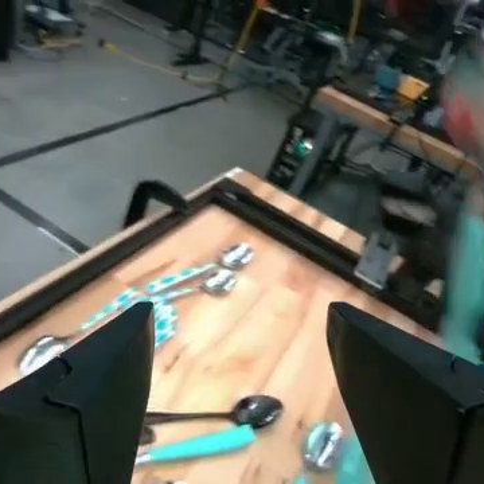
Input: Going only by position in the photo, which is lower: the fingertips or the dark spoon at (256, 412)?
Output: the dark spoon at (256, 412)
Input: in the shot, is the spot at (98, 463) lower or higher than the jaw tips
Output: lower
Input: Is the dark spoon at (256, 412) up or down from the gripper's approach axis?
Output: down
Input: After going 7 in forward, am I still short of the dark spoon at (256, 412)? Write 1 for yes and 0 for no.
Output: 1
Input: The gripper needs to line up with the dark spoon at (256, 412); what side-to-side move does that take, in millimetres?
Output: right 46 mm
